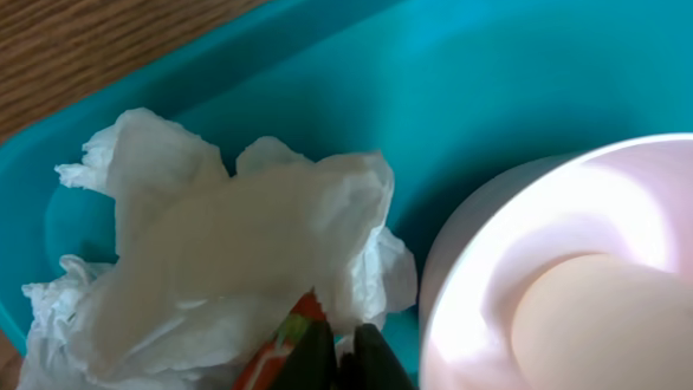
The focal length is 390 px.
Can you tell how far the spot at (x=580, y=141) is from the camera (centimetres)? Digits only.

13.6

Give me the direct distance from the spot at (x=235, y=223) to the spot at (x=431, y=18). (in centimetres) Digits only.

8.9

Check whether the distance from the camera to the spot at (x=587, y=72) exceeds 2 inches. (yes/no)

Yes

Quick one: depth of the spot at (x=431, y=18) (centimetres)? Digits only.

12.5

